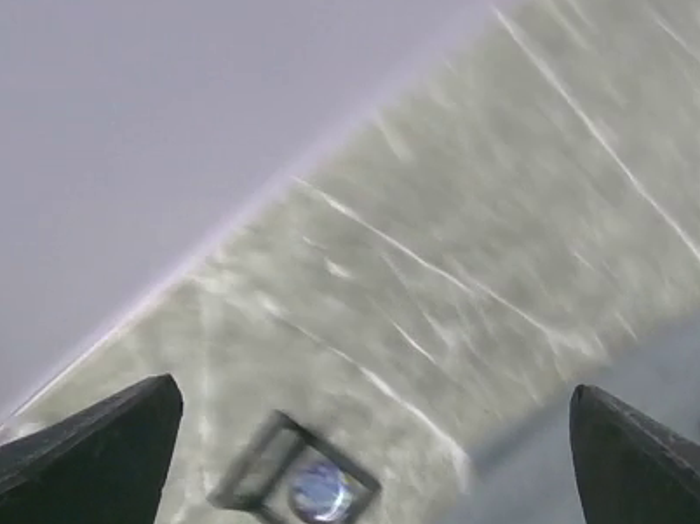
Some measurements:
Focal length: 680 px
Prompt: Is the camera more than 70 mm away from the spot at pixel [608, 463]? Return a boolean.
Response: true

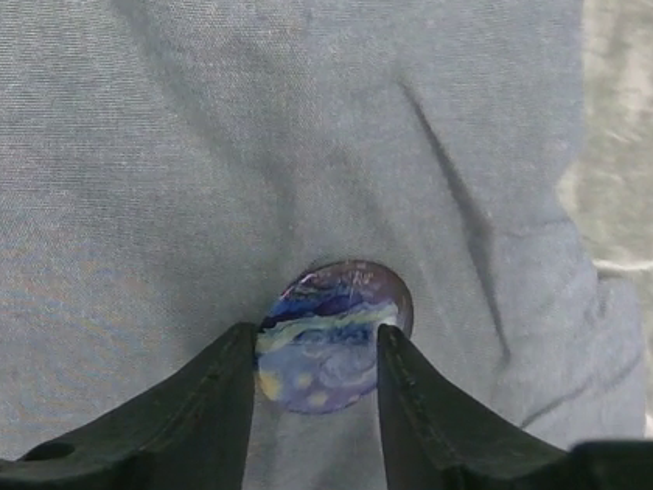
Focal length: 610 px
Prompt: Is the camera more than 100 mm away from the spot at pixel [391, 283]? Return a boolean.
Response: true

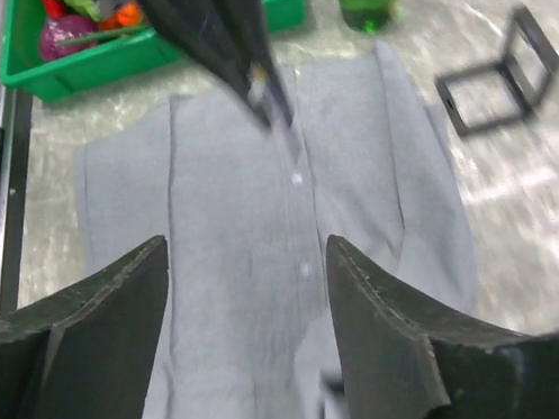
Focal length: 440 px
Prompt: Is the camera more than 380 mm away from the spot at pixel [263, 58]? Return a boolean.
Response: false

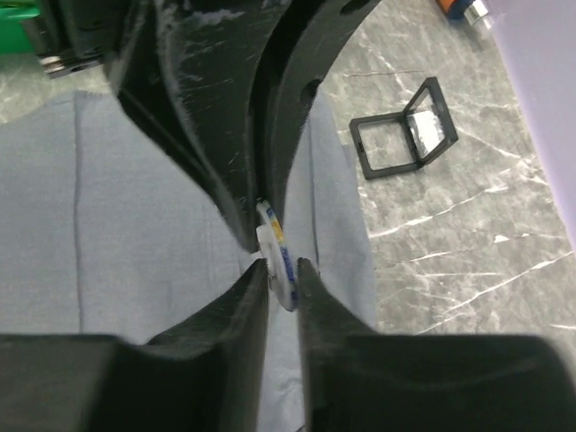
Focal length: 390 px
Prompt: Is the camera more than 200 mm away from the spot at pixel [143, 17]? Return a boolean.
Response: false

